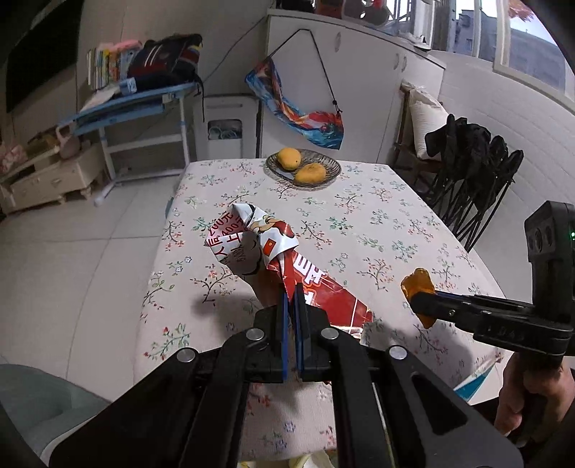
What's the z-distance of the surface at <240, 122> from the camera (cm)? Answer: 110.3 centimetres
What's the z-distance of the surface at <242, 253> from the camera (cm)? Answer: 13.8 centimetres
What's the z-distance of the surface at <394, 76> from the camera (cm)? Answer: 97.6 centimetres
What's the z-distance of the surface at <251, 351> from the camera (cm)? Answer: 7.2 centimetres
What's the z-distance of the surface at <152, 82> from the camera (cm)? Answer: 66.0 centimetres
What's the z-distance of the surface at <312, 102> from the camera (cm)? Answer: 106.3 centimetres
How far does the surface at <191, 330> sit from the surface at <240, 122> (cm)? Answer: 116.9 centimetres
